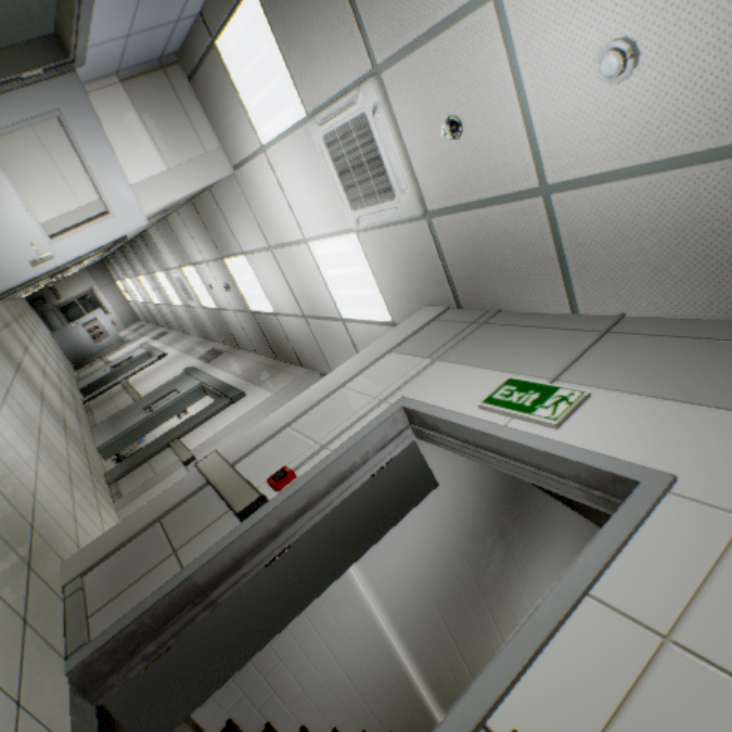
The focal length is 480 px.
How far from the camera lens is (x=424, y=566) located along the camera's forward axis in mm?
4346

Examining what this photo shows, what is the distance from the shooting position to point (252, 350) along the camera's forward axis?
30.9ft

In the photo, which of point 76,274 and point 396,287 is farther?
point 76,274

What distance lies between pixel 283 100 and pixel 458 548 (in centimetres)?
438

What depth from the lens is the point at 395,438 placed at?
2.86 metres

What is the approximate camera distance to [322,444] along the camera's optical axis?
2923mm

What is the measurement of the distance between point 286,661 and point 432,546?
1.56 metres

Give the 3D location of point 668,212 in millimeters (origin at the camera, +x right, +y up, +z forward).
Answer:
(1435, 732, 2358)

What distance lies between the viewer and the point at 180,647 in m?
2.30

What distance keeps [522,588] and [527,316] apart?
11.2 ft

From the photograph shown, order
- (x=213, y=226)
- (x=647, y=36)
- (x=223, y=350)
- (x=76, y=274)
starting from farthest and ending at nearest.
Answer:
(x=76, y=274) > (x=223, y=350) > (x=213, y=226) > (x=647, y=36)

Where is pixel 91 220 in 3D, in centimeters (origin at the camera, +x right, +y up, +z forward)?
(-274, 144, 462)

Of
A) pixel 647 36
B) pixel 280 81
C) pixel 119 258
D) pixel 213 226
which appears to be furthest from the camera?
pixel 119 258

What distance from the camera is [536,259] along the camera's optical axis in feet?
10.1

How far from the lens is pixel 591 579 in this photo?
4.97 ft

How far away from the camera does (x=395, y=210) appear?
3.75 metres

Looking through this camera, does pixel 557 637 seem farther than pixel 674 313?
No

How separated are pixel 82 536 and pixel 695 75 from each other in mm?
4721

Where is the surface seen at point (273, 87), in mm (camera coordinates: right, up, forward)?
(-821, 2429, 4143)

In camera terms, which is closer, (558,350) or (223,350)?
(558,350)

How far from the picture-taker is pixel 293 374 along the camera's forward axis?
24.9 feet

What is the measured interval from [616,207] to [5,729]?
130 inches

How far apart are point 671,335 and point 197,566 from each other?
266 centimetres
